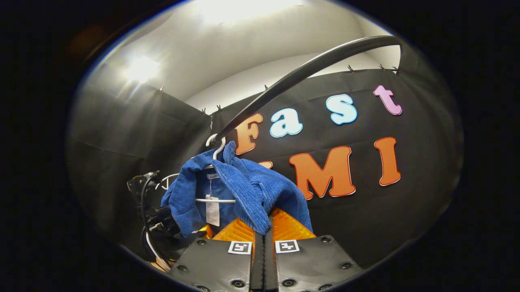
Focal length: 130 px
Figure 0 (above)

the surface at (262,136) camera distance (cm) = 98
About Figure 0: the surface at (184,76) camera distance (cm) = 167
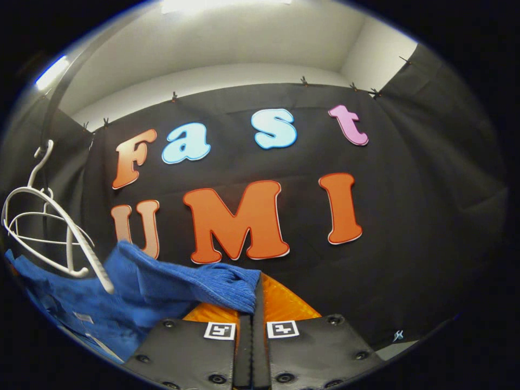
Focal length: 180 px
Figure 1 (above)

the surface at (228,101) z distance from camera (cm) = 81
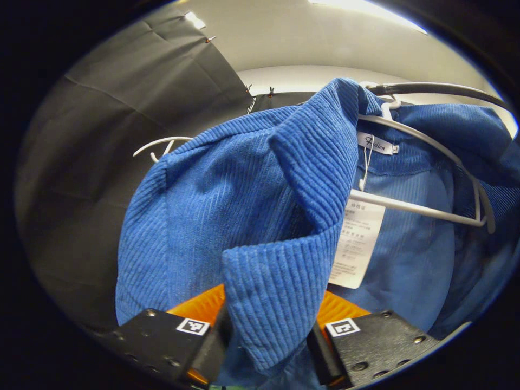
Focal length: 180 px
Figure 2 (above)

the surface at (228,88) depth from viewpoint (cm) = 78
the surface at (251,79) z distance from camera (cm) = 158
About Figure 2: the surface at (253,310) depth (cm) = 6
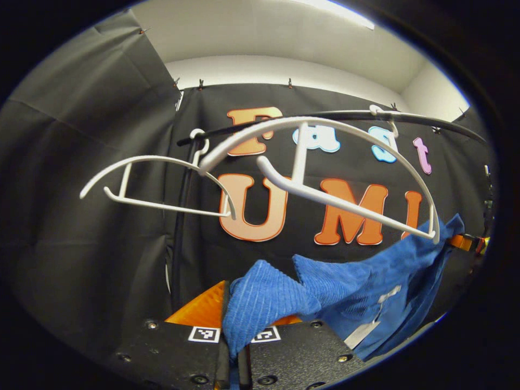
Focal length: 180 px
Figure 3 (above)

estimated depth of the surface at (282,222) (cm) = 68
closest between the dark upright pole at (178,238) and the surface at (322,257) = dark upright pole at (178,238)
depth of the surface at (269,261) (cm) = 66
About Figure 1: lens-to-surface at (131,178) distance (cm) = 68
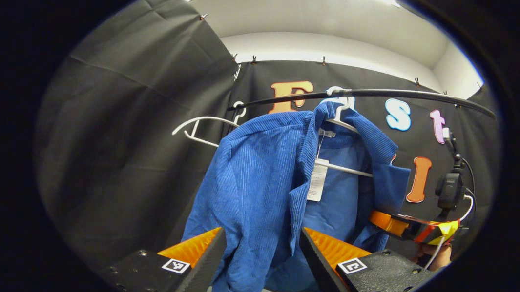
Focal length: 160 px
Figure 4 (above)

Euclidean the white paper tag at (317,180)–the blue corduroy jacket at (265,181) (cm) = 10
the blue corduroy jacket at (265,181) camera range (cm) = 26
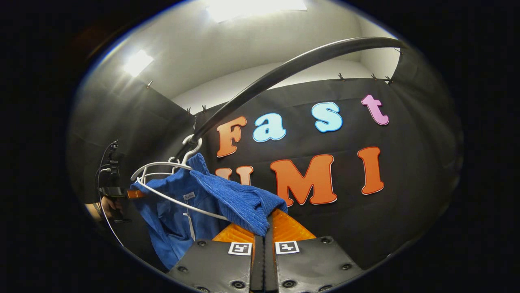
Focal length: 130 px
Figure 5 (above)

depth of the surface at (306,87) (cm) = 92
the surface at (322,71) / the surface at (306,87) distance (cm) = 40
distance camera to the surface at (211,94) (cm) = 172
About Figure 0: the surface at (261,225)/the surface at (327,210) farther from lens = surface at (327,210)
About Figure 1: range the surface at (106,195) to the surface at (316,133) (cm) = 114
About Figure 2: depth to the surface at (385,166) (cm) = 14
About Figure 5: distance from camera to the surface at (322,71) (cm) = 98
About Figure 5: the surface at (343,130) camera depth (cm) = 69
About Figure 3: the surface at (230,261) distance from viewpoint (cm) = 68
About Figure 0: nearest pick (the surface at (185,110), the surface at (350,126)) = surface at (350,126)
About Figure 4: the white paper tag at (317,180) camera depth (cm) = 28
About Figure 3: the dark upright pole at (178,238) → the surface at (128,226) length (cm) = 38
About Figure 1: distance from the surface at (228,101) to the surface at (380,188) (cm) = 90
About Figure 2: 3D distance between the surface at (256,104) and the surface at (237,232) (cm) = 111
